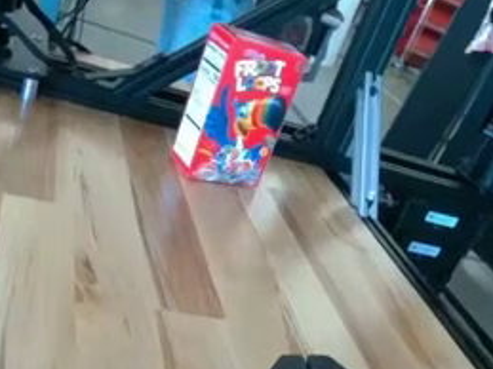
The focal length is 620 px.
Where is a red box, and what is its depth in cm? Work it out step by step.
Location: (248, 73)
Edges: (214, 181), (261, 36)
Apparent span = sqrt((261 - 214)**2 + (181 - 36)**2) = 152 px
Real span ~ 12.2 cm
Distance = focal length * real span / apparent span = 620 * 12.2 / 152 = 49.8 cm
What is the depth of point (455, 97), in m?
3.212
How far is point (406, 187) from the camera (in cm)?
70.7
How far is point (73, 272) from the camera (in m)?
0.349
